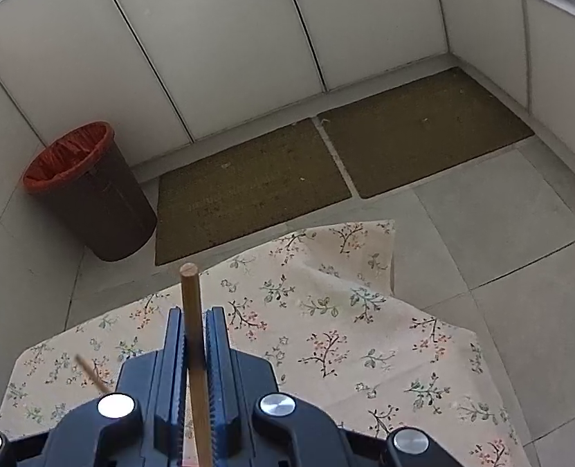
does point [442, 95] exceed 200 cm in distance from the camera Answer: No.
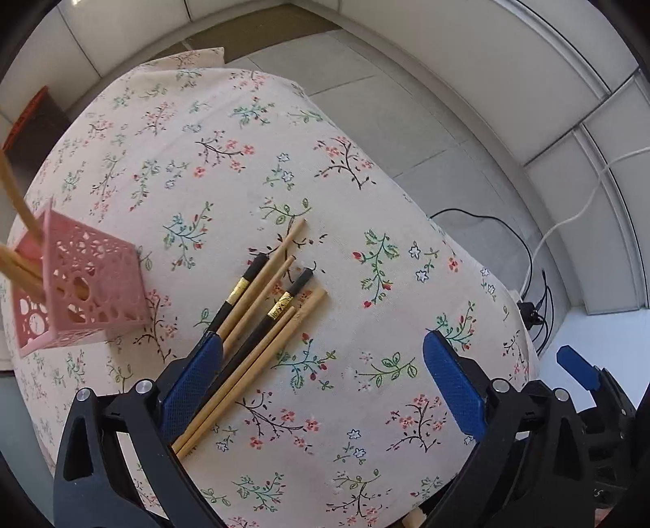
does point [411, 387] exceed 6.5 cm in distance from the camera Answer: Yes.
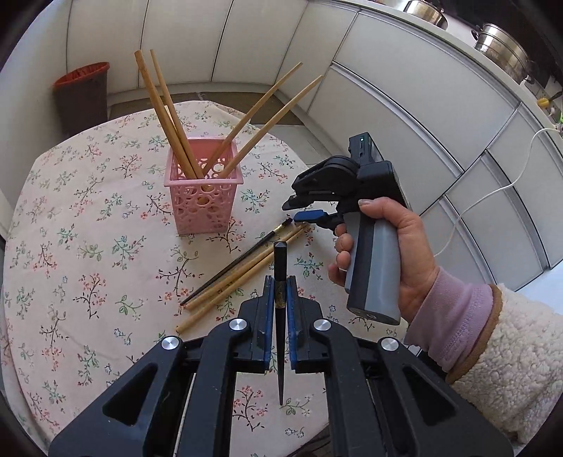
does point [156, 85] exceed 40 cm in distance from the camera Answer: Yes.
